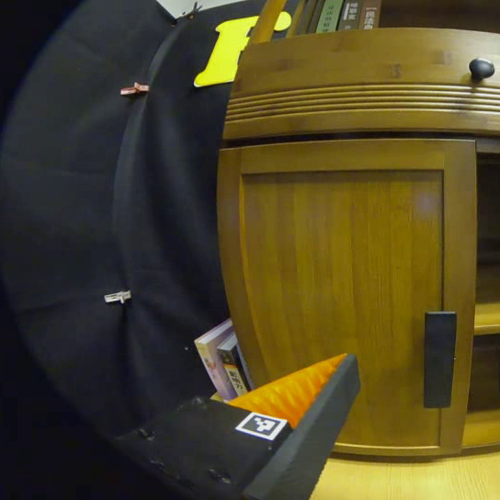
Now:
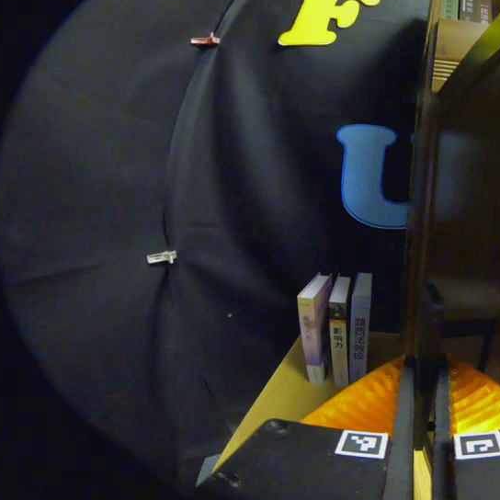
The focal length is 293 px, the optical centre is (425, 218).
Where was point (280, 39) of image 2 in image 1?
[195, 80]
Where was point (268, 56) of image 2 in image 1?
[188, 99]
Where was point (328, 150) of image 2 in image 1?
hidden
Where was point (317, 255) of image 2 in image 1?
hidden
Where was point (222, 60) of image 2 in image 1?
[151, 106]
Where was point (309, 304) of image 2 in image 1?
[205, 348]
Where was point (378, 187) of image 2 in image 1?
hidden
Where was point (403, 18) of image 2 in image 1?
hidden
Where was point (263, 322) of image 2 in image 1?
hidden
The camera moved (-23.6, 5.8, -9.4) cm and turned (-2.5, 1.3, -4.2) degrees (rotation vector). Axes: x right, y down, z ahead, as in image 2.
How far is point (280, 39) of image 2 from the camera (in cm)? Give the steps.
In image 1: (195, 80)
Lens distortion: too large to triangulate
Depth by eye ≈ 65.5 cm
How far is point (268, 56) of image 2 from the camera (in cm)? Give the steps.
In image 1: (188, 99)
Lens distortion: too large to triangulate
Depth by eye ≈ 65.8 cm
